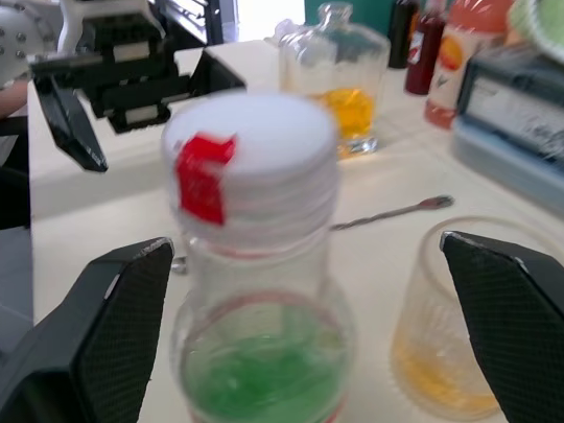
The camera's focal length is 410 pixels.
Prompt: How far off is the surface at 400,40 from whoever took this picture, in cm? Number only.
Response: 60

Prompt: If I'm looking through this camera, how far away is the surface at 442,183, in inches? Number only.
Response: 16

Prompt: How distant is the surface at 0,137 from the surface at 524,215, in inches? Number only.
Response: 37

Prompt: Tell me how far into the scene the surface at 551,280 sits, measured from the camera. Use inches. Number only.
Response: 3

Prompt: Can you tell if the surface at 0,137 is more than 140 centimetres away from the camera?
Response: No.

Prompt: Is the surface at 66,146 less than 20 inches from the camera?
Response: Yes.

